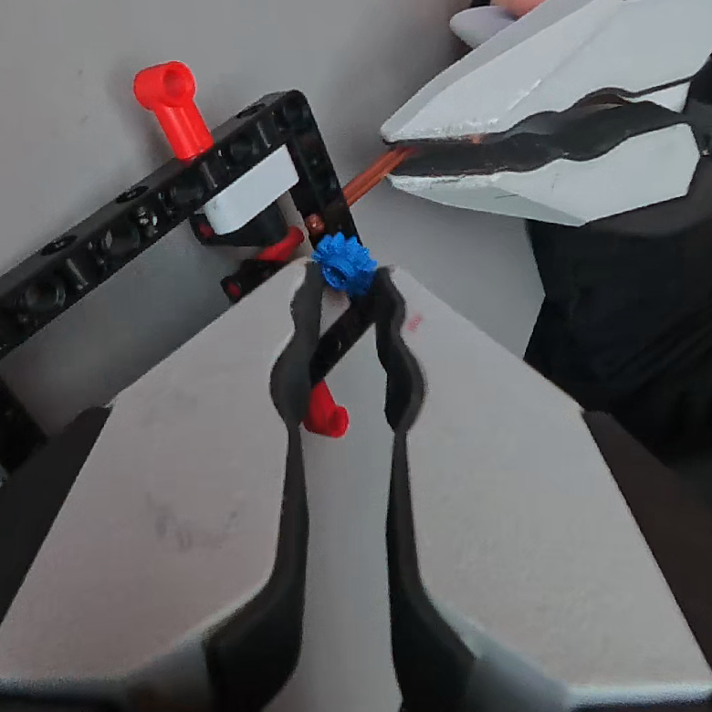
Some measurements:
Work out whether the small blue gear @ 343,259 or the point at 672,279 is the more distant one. The point at 672,279
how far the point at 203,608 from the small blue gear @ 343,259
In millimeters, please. ~87 millimeters
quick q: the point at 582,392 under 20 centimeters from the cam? No
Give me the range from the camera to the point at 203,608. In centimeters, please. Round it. ~7 centimeters
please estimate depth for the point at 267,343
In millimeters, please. ~107 millimeters
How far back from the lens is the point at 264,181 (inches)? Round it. ~6 inches
